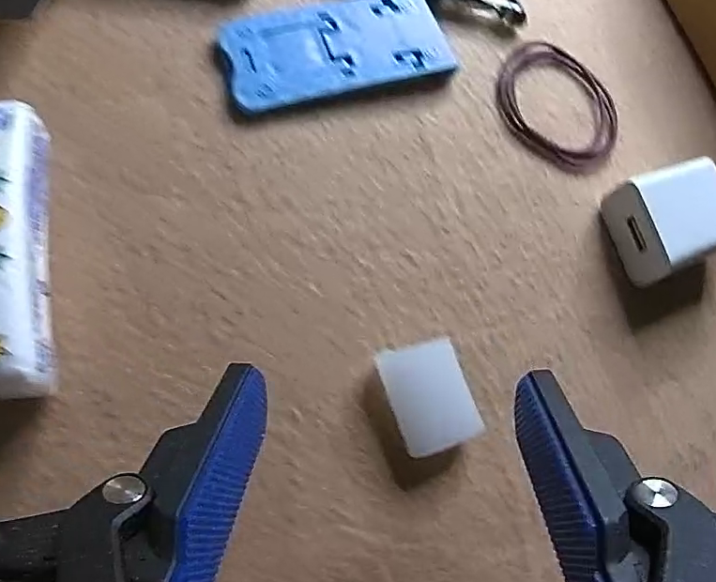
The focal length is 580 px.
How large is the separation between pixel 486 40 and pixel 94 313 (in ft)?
0.554

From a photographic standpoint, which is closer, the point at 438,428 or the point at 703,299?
the point at 438,428

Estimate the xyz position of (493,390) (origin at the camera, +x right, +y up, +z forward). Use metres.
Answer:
(0.040, -0.030, 0.167)

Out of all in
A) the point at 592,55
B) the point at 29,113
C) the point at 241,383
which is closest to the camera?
the point at 241,383

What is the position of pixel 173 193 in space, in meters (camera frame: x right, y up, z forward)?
(-0.054, 0.027, 0.160)

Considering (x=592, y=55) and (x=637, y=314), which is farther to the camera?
(x=592, y=55)

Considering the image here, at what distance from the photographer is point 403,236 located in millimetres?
174

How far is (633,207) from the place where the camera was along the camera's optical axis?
0.581 feet

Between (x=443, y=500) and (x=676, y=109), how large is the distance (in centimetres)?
19.4

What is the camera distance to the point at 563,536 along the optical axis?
8.3cm

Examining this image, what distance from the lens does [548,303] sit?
0.179 meters

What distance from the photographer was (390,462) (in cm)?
15.5

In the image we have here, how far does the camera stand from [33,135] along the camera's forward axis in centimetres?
13.3

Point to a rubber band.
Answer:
[559,99]

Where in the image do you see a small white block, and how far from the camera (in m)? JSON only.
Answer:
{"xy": [426, 409], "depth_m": 0.151}

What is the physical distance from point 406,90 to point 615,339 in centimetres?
11.1

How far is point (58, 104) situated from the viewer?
0.158 m

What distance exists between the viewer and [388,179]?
177 mm

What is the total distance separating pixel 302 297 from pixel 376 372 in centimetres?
2.9

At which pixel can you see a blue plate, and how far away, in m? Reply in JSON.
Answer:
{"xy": [337, 51], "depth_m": 0.179}
